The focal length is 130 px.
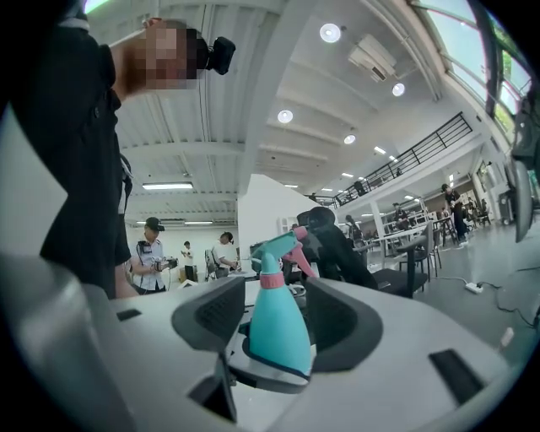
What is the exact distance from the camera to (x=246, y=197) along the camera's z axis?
3.65 meters

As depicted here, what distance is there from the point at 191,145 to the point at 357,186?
727.8 cm

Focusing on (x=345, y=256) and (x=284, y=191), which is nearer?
(x=345, y=256)

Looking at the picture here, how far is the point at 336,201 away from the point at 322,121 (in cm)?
452.2

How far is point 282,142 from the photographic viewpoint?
563.2cm

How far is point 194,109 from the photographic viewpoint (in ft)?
4.00

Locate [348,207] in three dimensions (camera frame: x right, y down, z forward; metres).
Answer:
(3.925, -0.439, 6.263)

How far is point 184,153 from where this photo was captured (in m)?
1.79

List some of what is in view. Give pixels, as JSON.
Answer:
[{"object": "bottle", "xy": [278, 329]}]

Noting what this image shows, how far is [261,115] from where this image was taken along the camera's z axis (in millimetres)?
1329

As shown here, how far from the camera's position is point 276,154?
6.05 m

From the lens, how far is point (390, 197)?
15.201 ft

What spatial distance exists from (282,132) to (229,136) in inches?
166.61

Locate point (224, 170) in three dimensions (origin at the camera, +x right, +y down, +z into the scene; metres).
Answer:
(-1.094, -1.001, 2.619)

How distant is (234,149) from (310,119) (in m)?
4.58

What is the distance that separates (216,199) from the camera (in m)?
3.62
